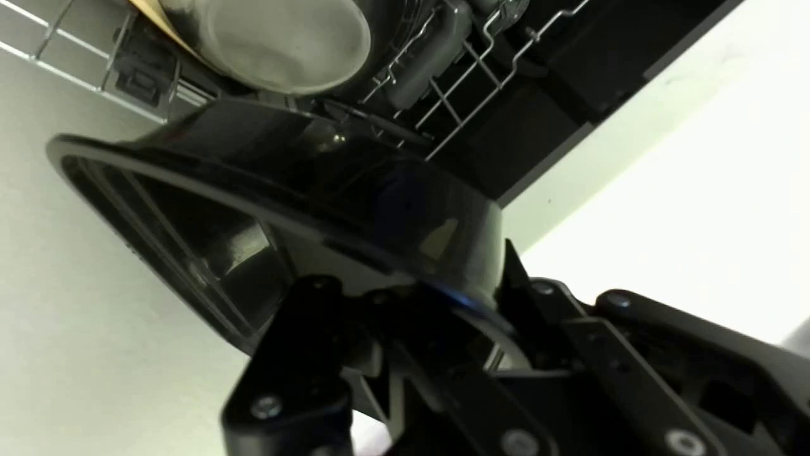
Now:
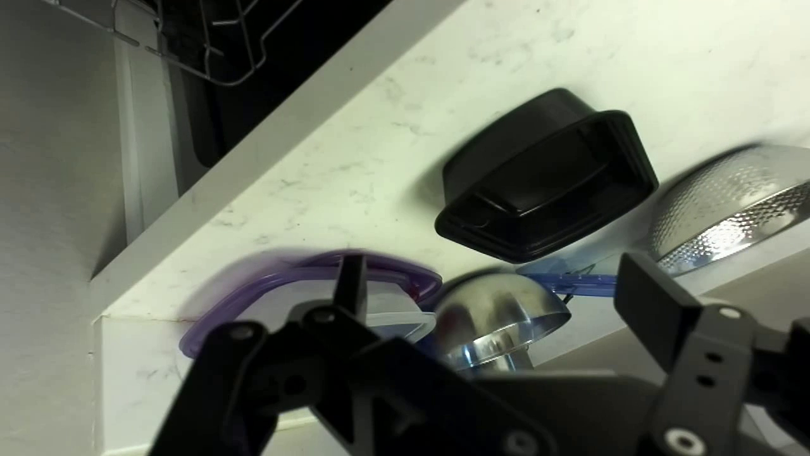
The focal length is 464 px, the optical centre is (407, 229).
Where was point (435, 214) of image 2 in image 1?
hidden
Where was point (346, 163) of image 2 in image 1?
hidden
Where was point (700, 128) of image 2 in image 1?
out of view
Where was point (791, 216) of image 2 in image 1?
out of view
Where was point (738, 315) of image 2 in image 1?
on the gripper
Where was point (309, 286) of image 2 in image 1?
hidden
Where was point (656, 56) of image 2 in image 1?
out of view
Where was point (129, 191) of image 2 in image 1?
hidden
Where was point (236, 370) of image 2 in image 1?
on the gripper
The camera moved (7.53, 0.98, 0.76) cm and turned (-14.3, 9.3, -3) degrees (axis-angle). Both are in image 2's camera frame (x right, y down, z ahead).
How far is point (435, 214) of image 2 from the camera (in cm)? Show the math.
Same point in image 1: hidden, so can't triangulate
Depth ≈ 42.5 cm
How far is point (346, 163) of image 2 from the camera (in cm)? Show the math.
Same point in image 1: hidden, so can't triangulate
Depth ≈ 31.4 cm
